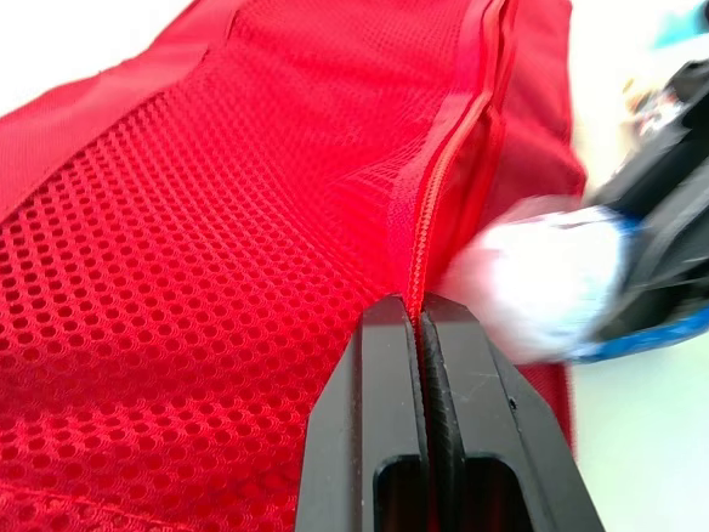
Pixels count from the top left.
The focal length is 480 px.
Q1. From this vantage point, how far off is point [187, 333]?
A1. Around 106 mm.

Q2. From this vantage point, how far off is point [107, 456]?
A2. Around 86 mm.

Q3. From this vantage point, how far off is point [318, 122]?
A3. Around 165 mm.

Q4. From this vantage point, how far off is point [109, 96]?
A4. Around 162 mm.

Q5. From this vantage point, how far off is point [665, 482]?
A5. Around 118 mm.

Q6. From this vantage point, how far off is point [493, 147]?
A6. Around 148 mm.

